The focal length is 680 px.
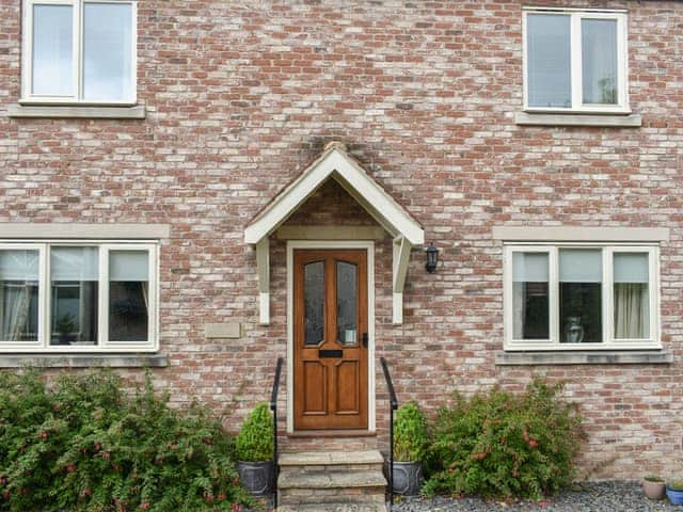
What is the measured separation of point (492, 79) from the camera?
8.81 m

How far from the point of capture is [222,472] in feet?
24.0

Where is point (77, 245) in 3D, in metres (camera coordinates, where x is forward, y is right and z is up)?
(8.38, -3.28, 0.13)

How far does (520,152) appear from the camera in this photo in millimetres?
8797

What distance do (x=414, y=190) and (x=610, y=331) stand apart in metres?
3.16

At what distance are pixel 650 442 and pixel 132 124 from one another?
25.4 feet

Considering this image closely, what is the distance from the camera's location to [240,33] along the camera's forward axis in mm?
8578

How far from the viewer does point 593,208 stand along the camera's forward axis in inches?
347

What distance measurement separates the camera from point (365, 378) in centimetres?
865

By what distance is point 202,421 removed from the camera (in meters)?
7.87

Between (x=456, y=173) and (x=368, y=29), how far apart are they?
2.17 m

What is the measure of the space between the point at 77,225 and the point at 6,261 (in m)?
0.97

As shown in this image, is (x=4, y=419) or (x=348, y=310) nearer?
(x=4, y=419)

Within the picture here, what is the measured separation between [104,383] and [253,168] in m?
3.14

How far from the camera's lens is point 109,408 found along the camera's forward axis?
7668 millimetres

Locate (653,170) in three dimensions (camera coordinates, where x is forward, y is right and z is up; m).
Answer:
(8.91, 4.12, 1.13)

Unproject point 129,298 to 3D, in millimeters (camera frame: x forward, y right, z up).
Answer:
(8430, -2642, -526)

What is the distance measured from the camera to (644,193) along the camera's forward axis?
8.88 metres

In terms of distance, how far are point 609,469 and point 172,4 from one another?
320 inches

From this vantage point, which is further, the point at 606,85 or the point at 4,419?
the point at 606,85
